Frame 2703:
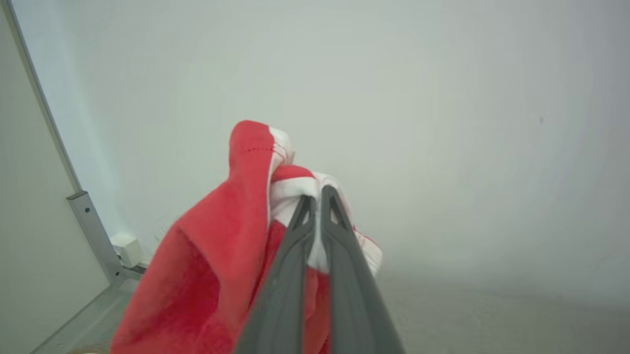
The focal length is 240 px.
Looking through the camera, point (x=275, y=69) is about 43.7 centimeters away.
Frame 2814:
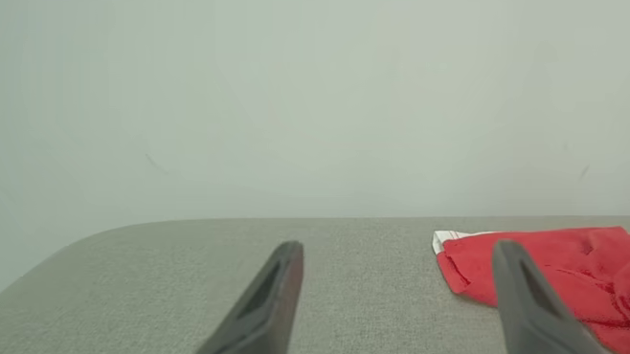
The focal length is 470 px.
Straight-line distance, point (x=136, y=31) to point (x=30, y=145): 22.1 centimeters.
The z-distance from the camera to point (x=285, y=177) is 65.4 centimeters.
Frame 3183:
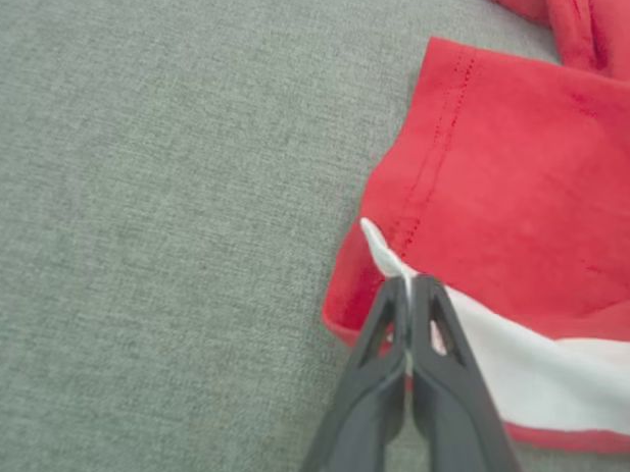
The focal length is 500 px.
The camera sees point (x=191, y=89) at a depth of 18.3 centimeters.
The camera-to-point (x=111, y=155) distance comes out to 16.2 centimeters.
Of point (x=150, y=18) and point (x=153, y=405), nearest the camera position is point (x=153, y=405).
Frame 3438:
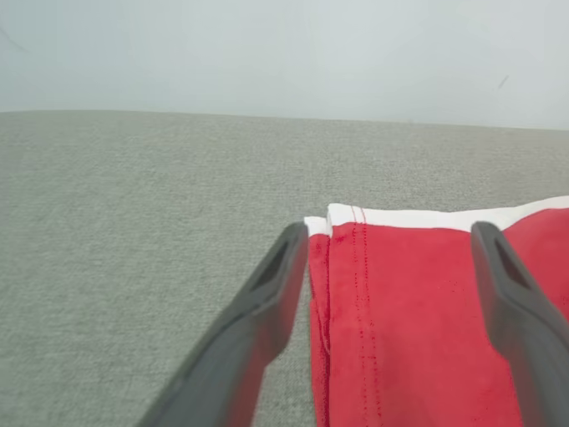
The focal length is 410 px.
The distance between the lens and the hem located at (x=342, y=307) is 18.9 centimeters.
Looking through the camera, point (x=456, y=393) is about 15.2 centimeters away.
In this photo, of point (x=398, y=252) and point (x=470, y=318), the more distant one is point (x=398, y=252).
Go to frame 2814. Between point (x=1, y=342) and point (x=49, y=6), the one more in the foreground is point (x=1, y=342).
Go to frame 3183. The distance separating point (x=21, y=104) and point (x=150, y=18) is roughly 6.1 centimeters.
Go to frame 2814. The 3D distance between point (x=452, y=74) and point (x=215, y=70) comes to 29.5 centimeters.
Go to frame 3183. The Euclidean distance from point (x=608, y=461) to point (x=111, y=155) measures 17.4 centimeters.
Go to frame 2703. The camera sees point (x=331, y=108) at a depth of 43.3 centimeters.
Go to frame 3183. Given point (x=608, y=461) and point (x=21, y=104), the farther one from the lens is point (x=21, y=104).
